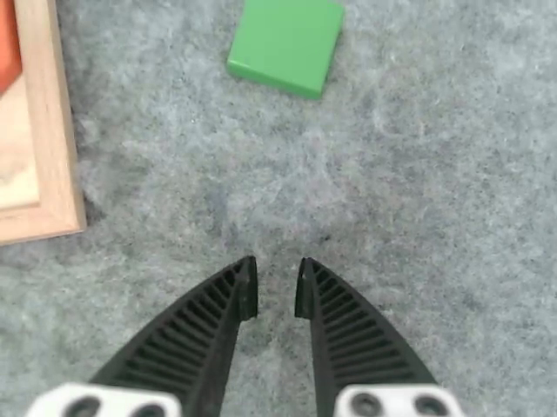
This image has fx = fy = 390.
How far is the green square at column 287, row 39 from where the picture was taken? Roughly is fine. Answer in a sentence.
=> It's roughly 143 millimeters from the lens.
How far is the wooden tray at column 51, row 130 from where the picture was taken? Roughly is fine. Answer in a sentence.
=> It's roughly 132 millimeters from the lens.
How far is the spot at pixel column 345, row 246 from where the picture was taken? Roughly is fine. Answer in a sentence.
=> It's roughly 150 millimeters from the lens.
